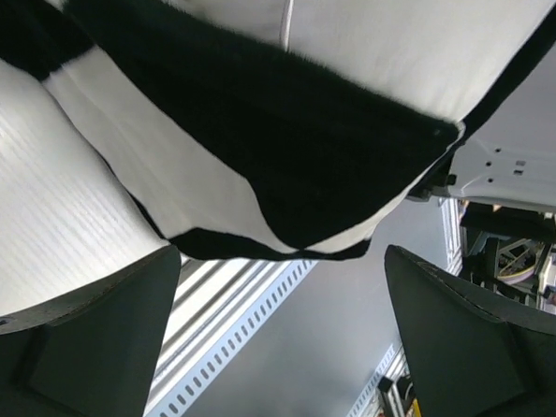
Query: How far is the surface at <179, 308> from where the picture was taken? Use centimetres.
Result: It's about 37cm away.
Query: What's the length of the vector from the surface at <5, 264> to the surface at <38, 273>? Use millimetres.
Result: approx 23mm
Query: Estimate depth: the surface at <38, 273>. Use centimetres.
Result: About 27cm from the camera.
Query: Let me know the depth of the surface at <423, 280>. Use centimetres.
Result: I'd estimate 11cm.
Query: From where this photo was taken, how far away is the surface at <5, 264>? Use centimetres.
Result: Approximately 26cm.
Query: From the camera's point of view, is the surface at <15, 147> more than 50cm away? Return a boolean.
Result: false
